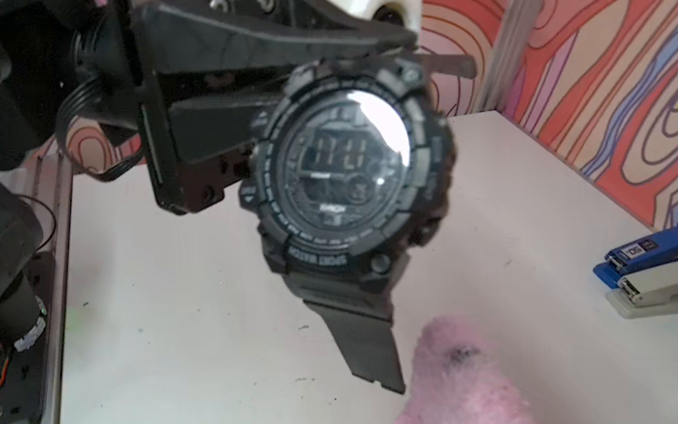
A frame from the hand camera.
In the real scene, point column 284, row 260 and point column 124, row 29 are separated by 110 mm, point to point.
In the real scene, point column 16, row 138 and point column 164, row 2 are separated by 143 mm, point to point.
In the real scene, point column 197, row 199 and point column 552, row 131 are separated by 747 mm, point to point.
